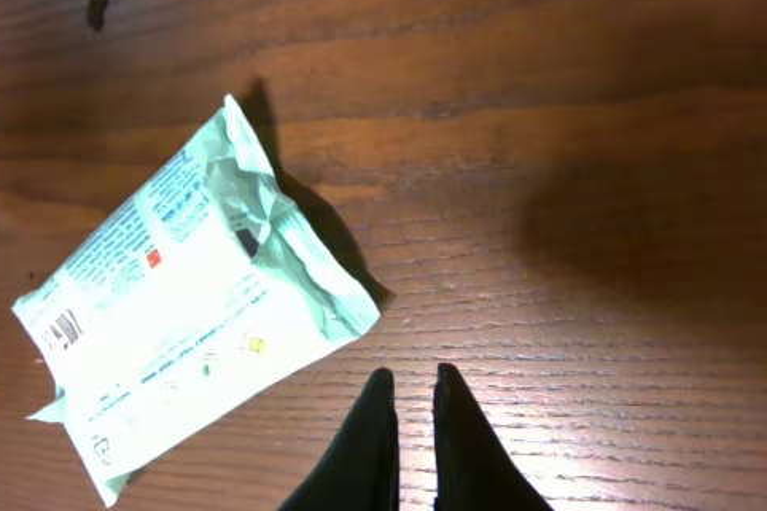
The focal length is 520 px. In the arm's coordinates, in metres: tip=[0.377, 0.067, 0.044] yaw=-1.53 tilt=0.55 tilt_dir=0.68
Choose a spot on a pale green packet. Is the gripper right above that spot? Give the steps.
Pale green packet: at (201, 296)
Where the gripper would land: (475, 347)
Gap right in the picture ≈ -0.080 m
Gap up in the picture ≈ 0.013 m
Picture right, in the arm's axes = (cos(yaw), sin(yaw)) = (cos(-1.53), sin(-1.53)) = (0.041, -0.999)
Picture up, in the arm's axes = (-sin(yaw), cos(yaw)) = (0.999, 0.041)
Move = gap right × picture right + gap up × picture up = -0.080 × (0.041, -0.999) + 0.013 × (0.999, 0.041) = (0.010, 0.080) m
Goal = tip + move = (0.377, 0.067) + (0.010, 0.080) = (0.387, 0.147) m
Distance to move = √(0.010² + 0.080²) = 0.081 m
Lined up (within 0.02 m)? 0.081 ≥ 0.02, so no
